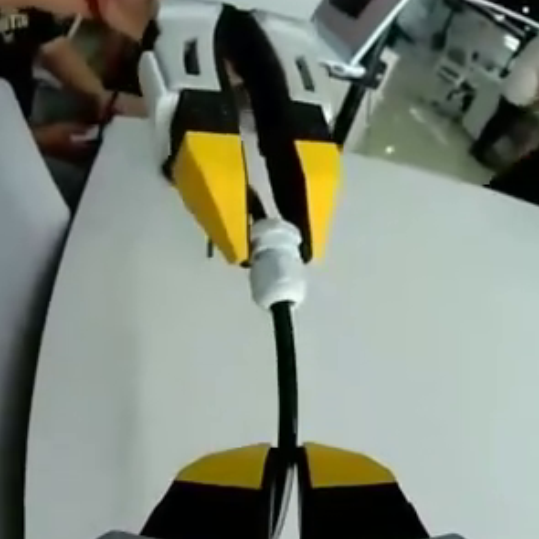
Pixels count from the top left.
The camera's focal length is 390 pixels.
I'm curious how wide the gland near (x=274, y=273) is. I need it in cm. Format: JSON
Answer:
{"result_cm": 1.8}
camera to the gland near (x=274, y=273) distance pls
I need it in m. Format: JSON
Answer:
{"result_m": 0.124}
